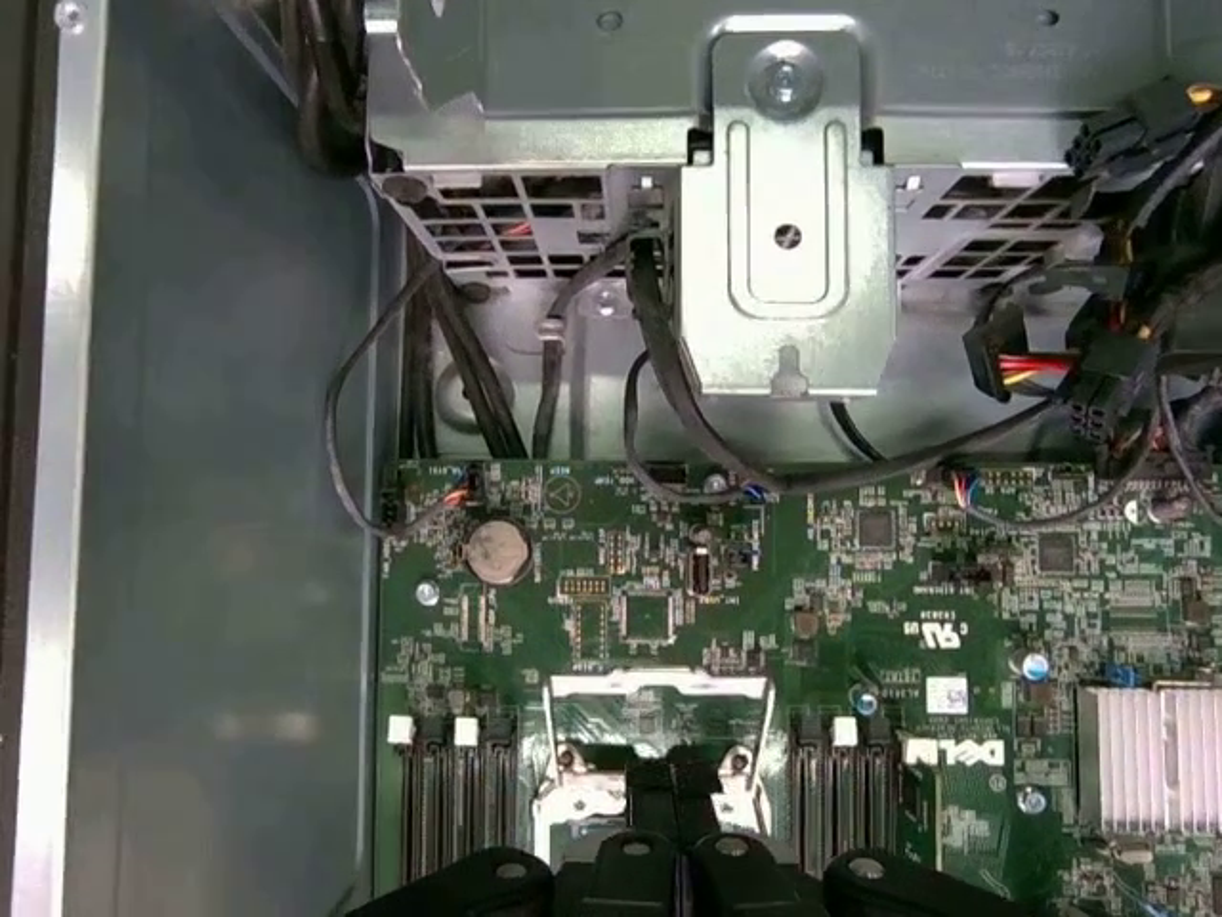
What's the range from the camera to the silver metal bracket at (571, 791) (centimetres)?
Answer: 23.8
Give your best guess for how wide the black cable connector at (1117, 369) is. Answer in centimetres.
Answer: 1.5
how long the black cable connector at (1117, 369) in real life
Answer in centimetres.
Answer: 2.2
